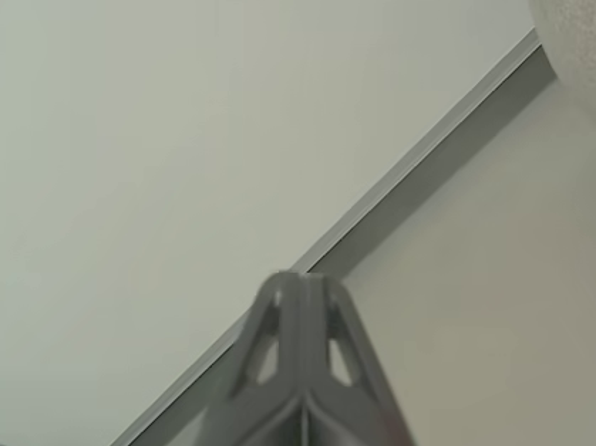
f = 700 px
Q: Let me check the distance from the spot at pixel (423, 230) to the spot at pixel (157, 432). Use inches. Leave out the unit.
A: 18.4
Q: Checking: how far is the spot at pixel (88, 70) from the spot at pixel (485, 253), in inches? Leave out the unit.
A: 16.4
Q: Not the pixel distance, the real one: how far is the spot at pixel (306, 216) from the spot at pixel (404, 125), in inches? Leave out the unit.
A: 5.6
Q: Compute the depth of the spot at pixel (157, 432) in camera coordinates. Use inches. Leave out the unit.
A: 37.4
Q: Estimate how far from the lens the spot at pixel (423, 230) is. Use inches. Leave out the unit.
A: 30.7
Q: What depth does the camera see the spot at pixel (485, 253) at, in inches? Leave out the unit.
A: 27.3
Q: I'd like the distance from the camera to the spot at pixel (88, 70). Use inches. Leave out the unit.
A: 24.5
